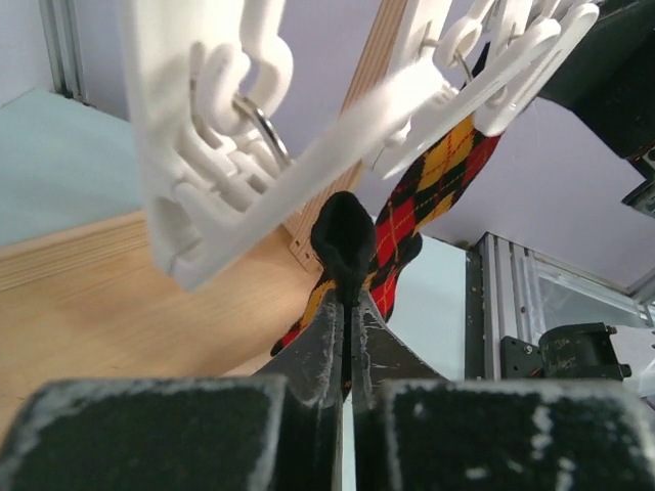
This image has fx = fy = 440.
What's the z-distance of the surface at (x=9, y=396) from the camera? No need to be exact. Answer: approximately 395 millimeters
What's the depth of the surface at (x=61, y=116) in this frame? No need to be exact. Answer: approximately 652 millimeters
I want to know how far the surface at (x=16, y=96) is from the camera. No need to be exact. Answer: approximately 650 millimeters
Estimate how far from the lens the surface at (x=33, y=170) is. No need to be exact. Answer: approximately 574 millimeters
